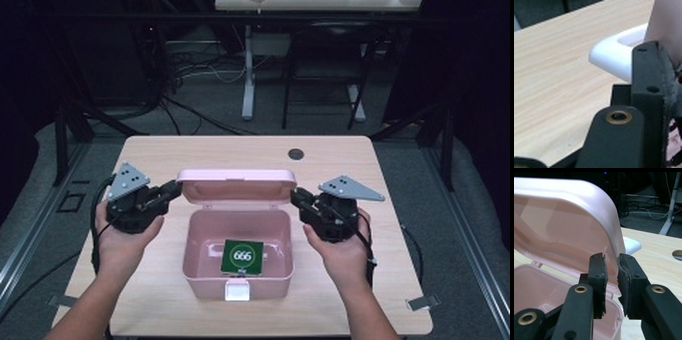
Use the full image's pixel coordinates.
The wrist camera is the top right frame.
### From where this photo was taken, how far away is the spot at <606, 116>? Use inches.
Close to 2.9 inches.

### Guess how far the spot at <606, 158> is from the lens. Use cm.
I'd estimate 6.1 centimeters.

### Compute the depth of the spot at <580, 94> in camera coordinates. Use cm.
It's roughly 42.6 centimeters from the lens.

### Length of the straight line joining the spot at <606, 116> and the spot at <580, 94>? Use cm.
roughly 35.4 centimeters

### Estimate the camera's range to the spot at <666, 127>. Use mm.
Its depth is about 80 millimeters.

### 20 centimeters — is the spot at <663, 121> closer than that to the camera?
Yes

